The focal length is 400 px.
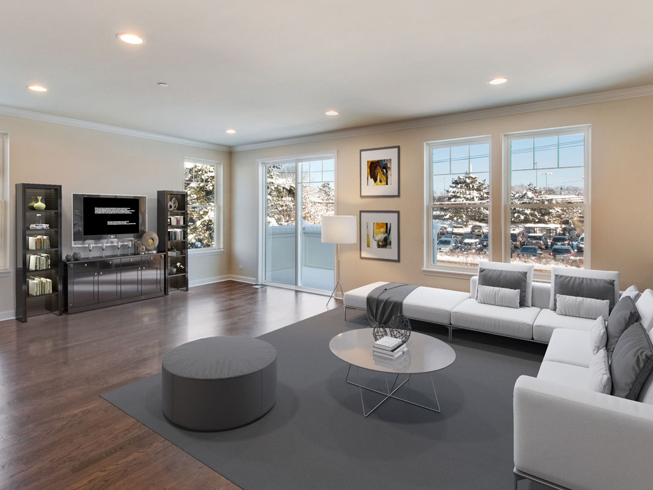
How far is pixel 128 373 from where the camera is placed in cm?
341

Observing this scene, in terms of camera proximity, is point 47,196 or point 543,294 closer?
point 543,294

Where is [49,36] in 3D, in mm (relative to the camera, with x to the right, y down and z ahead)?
(-2039, -1537, 2962)

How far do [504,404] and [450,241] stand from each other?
292 centimetres

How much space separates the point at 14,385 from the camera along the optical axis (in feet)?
10.4

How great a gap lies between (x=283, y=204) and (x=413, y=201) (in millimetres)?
2623

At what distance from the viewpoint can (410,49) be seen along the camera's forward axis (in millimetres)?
3193

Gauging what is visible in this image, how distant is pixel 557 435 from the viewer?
1782mm

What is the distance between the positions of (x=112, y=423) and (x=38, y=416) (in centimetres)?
55

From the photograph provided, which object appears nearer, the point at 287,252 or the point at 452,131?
the point at 452,131

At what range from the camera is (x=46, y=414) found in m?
2.73

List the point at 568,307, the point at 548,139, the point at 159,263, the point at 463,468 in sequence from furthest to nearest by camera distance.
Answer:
the point at 159,263
the point at 548,139
the point at 568,307
the point at 463,468

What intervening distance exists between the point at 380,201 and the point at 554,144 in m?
2.34

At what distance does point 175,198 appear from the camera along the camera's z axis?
679cm

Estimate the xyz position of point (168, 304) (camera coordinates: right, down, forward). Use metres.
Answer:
(-2.35, 0.88, 5.99)

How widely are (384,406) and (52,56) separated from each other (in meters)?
3.85

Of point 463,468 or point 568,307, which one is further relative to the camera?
point 568,307

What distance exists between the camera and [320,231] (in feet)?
21.3

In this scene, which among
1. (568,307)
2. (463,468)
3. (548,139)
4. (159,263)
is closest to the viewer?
(463,468)

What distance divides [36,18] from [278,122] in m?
3.28

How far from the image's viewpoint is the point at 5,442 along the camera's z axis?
7.88ft

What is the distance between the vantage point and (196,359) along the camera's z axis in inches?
107

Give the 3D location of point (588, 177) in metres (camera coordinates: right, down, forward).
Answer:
(2.91, -0.75, 4.45)
